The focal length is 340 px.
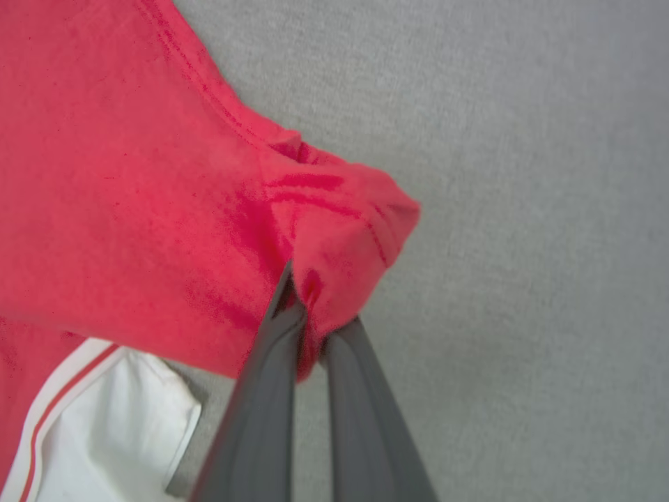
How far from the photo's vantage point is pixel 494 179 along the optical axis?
7.86 inches

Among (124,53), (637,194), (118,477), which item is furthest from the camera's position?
(637,194)

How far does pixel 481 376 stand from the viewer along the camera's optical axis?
193mm

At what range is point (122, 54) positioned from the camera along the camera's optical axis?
0.17 metres

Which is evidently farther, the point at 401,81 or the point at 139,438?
the point at 401,81

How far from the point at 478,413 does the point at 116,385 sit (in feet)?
0.63

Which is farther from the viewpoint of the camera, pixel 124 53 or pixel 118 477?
pixel 124 53

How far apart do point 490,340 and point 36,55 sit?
0.964 feet

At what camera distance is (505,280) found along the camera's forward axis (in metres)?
0.20

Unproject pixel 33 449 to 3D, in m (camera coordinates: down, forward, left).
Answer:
(0.097, 0.148, 0.145)

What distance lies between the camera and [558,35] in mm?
220

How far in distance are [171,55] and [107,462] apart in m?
0.21

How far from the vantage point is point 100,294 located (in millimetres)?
162

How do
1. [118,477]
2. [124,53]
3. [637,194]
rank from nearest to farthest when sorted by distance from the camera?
1. [118,477]
2. [124,53]
3. [637,194]

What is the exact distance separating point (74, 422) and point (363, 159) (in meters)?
0.19

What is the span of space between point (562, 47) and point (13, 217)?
1.099 feet

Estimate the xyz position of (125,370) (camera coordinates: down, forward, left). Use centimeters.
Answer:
(6.0, 16.1, 10.5)

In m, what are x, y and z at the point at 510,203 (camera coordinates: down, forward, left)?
(-0.027, 0.201, -0.100)

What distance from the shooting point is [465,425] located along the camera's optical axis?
7.52 inches

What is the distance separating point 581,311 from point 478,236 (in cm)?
7.7

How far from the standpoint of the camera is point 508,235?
199 mm

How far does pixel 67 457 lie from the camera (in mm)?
148

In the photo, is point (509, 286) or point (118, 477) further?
point (509, 286)
